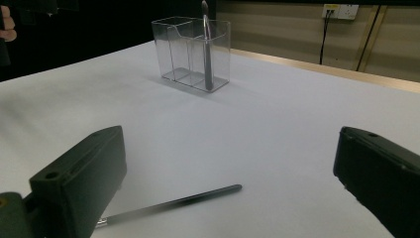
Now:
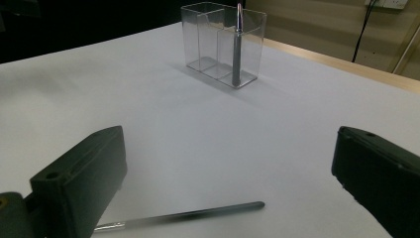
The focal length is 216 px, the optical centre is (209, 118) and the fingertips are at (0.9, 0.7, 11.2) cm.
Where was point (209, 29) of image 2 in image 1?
[179, 40]
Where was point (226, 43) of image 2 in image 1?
[196, 52]
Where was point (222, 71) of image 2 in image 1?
[195, 79]
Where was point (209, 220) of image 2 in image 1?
[194, 206]
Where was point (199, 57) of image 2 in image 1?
[173, 68]
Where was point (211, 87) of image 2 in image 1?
[186, 93]
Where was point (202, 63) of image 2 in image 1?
[176, 74]
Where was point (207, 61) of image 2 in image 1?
[181, 71]
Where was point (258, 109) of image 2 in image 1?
[232, 108]
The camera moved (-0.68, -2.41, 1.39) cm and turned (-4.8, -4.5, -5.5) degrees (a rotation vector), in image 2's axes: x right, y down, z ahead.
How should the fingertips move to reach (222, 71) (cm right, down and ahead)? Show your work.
Match in image 1: (195, 79)
Lens distortion: small, but the point shifts too little to triangulate reliably
Depth: about 33.5 cm
Right of the camera = (x - centre x) * depth / focal length = (222 - 209) * 33.5 / 216 = 2.0 cm
Down from the camera = (y - centre y) * depth / focal length = (71 - 118) * 33.5 / 216 = -7.3 cm
From the fingertips = (right, down, depth) - fingertips = (2.0, -7.3, 33.5) - (0.9, 0.7, 11.2) = (1.1, -8.0, 22.3) cm
Is that point where the fingertips would close? no
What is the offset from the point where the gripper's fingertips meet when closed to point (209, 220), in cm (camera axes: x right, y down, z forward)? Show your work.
Match in image 1: (194, 206)
Lens distortion: small
With the camera's turn undone = (194, 206) rotated by (4.8, 4.5, 5.5) degrees = (204, 184)
Shift in y = 184 - 220 = -36 px
Pixels from centre = 184 - 118 = 66 px
Depth = (focal length * move down - pixels from centre * move ahead) / shift = (216 * (-2.41) - 66 * 1.39) / (-36) = (-520.56 - 91.74) / (-36) = -612.3 / (-36) = 17.0 cm
Right of the camera = (x - centre x) * depth / focal length = (209 - 209) * 17.0 / 216 = 0.0 cm
Down from the camera = (y - centre y) * depth / focal length = (220 - 118) * 17.0 / 216 = 8.0 cm
From the fingertips = (right, down, depth) - fingertips = (0.0, 8.0, 17.0) - (0.9, 0.7, 11.2) = (-0.9, 7.3, 5.8) cm
Is that point where the fingertips would close? no
